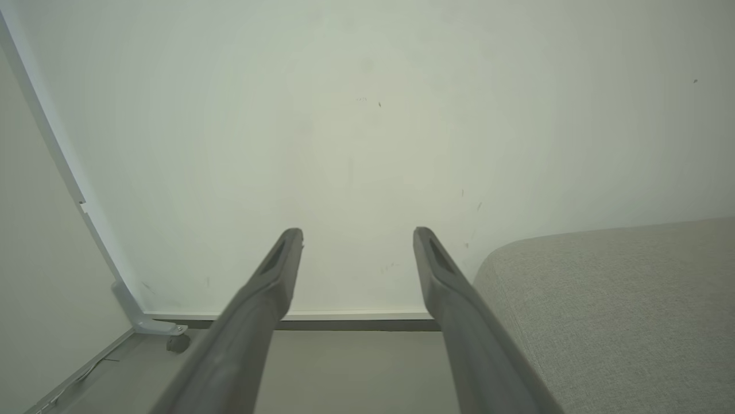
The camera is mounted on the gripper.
Tell me the distance from the viewpoint to the spot at (107,190). Give it in cm.
About 79.3 cm.
Is it the spot at (473,339) or the spot at (343,166) that's closer to the camera?
The spot at (473,339).
What distance separates the spot at (505,303) from the camera, in cm?
About 37.8 cm.
